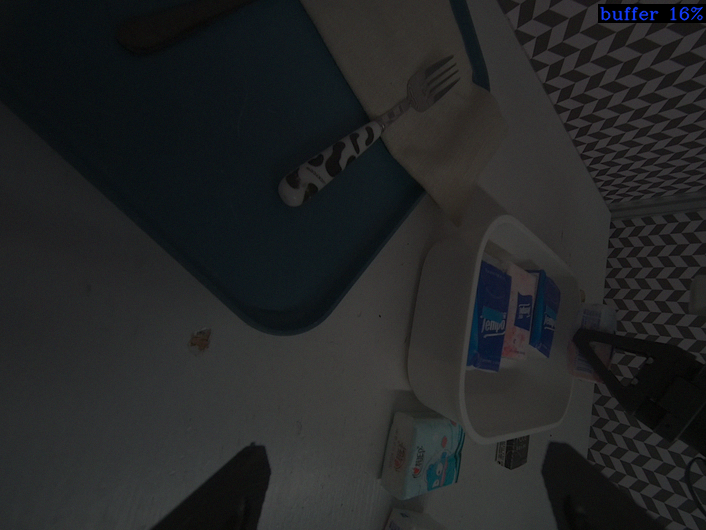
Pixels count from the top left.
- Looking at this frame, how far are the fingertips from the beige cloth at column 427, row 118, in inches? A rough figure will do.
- approx. 9 in
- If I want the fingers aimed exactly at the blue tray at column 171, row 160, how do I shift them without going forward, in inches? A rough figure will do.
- left by 4 in, then up by 3 in
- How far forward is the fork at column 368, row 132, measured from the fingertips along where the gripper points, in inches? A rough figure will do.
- approx. 6 in
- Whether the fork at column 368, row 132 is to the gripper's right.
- no
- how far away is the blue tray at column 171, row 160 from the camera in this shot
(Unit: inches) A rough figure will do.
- approx. 5 in
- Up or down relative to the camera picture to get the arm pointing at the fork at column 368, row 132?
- up
